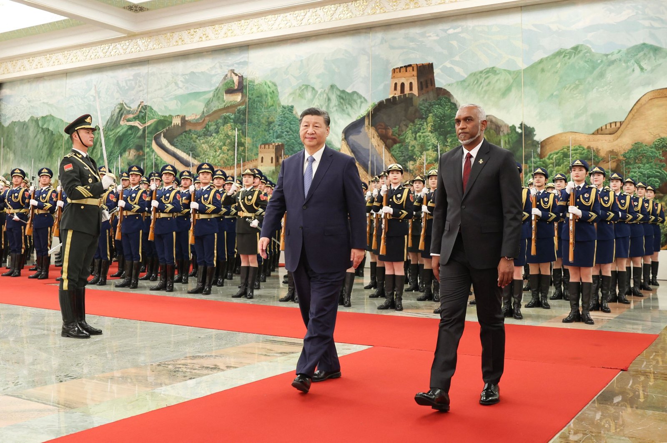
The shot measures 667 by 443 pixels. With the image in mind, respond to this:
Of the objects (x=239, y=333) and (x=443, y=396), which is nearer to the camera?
(x=443, y=396)

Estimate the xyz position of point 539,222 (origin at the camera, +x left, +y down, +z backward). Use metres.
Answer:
(-2.67, 0.02, -7.73)

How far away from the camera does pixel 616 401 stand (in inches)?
134

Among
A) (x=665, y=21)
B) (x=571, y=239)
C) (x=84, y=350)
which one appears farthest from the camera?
(x=665, y=21)

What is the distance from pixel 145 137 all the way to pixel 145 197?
9.33 metres

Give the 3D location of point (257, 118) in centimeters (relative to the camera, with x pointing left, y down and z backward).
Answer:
(214, -289, -1666)

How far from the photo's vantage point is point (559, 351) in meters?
4.84

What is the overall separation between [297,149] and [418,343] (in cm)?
1149

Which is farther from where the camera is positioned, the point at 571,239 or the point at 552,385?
the point at 571,239

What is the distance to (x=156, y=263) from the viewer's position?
10773 millimetres

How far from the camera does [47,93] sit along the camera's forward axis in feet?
66.4

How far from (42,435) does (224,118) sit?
1504 centimetres

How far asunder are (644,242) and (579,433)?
313 inches

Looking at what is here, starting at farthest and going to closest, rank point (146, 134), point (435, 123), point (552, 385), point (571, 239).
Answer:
1. point (146, 134)
2. point (435, 123)
3. point (571, 239)
4. point (552, 385)

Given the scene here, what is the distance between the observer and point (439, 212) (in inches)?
141

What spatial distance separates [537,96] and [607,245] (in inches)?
265

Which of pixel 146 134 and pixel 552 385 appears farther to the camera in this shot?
pixel 146 134

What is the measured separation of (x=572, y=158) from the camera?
12.8 meters

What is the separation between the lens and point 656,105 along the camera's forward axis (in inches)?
478

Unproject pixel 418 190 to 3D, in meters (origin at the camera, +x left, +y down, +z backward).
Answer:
(-1.22, -0.45, -8.55)

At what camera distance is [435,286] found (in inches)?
332

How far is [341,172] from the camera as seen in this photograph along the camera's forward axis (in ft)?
12.4

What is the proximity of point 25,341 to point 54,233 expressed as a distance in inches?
173
